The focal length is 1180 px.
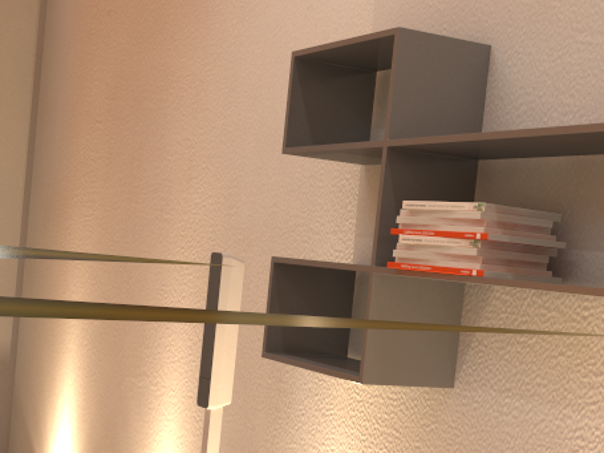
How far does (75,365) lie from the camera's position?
5.09 metres

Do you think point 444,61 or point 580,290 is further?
point 444,61

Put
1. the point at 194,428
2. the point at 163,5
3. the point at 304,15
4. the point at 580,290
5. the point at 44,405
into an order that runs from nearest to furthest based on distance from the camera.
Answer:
the point at 580,290
the point at 304,15
the point at 194,428
the point at 163,5
the point at 44,405

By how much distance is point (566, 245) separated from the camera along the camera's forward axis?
2.47 meters

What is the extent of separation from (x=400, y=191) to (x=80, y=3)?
322 centimetres

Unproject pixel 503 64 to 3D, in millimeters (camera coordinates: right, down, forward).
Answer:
(449, -359, 2717)

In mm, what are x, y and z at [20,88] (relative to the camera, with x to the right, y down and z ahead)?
(-1461, -717, 6091)

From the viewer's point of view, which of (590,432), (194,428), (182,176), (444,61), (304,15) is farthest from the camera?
(182,176)

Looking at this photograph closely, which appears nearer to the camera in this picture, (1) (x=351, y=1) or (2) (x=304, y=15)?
(1) (x=351, y=1)

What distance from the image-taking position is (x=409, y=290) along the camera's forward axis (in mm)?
2674

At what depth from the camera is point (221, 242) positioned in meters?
3.91

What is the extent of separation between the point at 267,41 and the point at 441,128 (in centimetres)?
119

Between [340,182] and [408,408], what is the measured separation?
0.70 metres

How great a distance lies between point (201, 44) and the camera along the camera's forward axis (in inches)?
166

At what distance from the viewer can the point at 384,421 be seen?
2.97 metres

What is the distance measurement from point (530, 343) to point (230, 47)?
1.84 meters

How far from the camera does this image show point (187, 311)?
0.22 metres

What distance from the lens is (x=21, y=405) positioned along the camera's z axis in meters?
5.74

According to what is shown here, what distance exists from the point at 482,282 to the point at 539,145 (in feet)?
0.96

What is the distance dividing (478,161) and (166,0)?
212cm

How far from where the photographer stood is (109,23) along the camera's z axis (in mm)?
5090

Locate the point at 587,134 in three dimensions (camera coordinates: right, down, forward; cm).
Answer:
(50, -16, 212)
